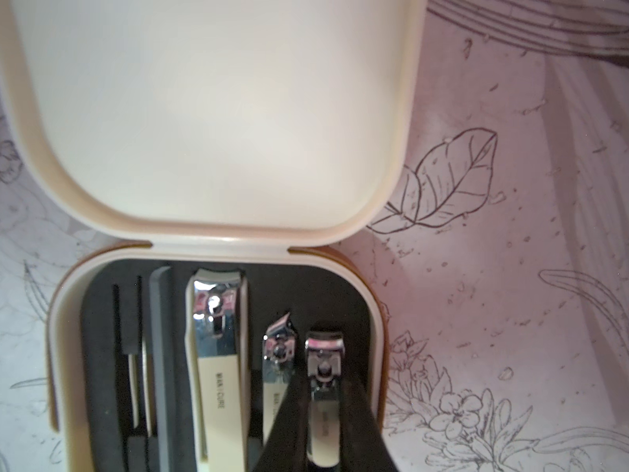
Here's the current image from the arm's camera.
- the surface at (605, 259) rearward offset from the surface at (266, 244): 0.021 meters
- the surface at (277, 204) observed depth: 0.084 meters
- camera range to the surface at (214, 246): 0.084 meters
- distance from camera to the surface at (488, 447): 0.117 meters
- depth to the surface at (108, 426): 0.097 meters
- depth to the surface at (104, 211): 0.082 meters
